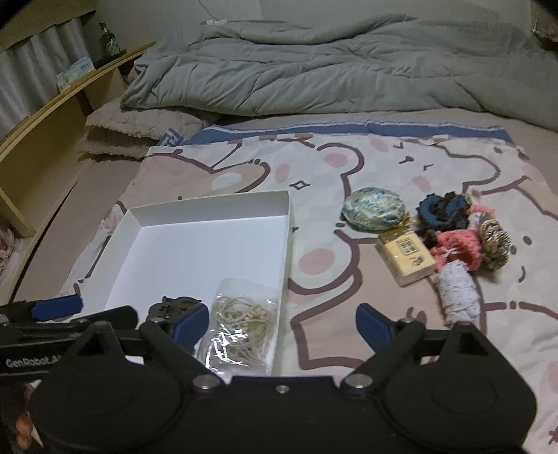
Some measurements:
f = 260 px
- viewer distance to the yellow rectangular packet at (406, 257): 29.5 cm.
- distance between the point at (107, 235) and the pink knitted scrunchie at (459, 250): 61.2 cm.
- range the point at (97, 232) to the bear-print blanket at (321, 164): 48.1 cm.
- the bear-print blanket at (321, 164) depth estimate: 46.7 cm.
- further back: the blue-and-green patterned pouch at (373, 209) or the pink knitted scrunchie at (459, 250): The blue-and-green patterned pouch.
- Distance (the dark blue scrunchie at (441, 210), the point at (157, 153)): 61.7 cm.
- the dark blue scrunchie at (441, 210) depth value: 30.8 cm.
